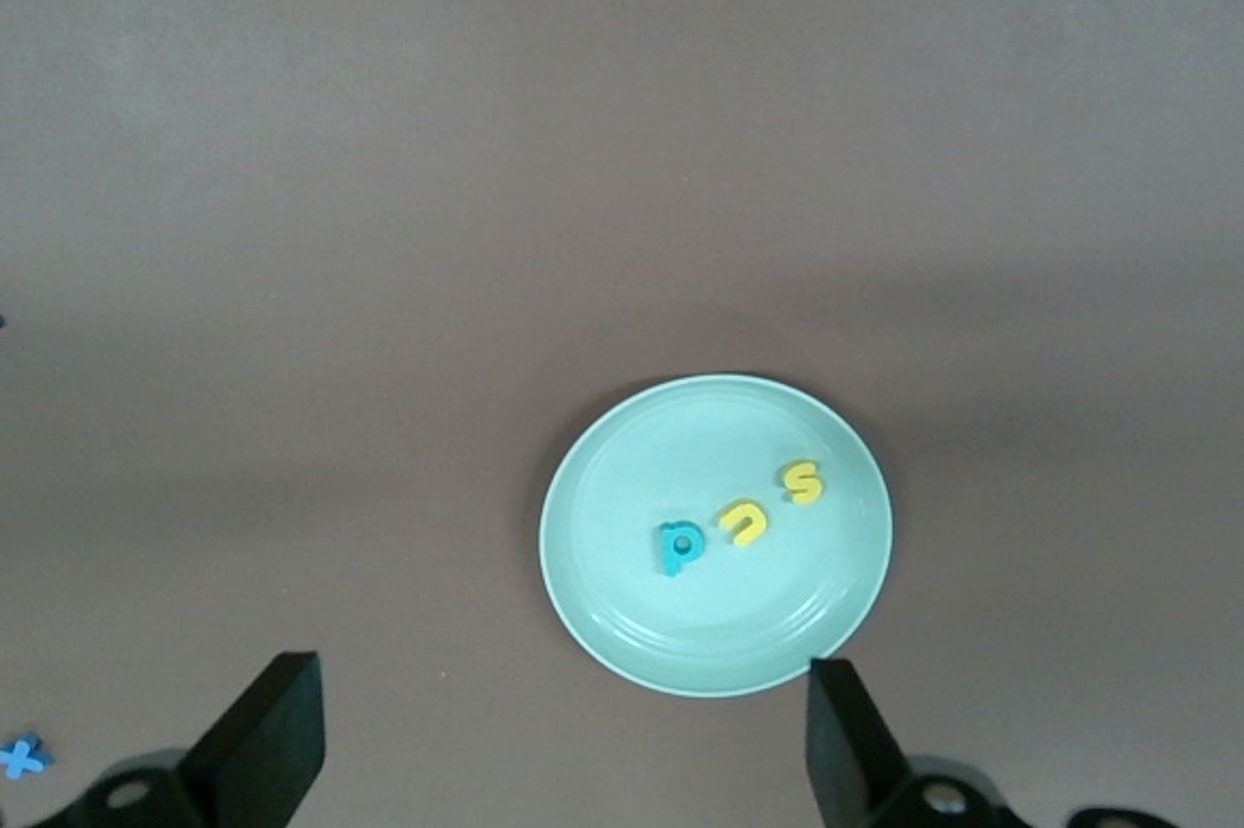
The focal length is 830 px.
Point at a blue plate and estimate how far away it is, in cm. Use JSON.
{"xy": [691, 616], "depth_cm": 49.9}
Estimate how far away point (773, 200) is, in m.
0.44
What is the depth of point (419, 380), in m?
0.46
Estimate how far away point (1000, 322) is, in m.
0.46
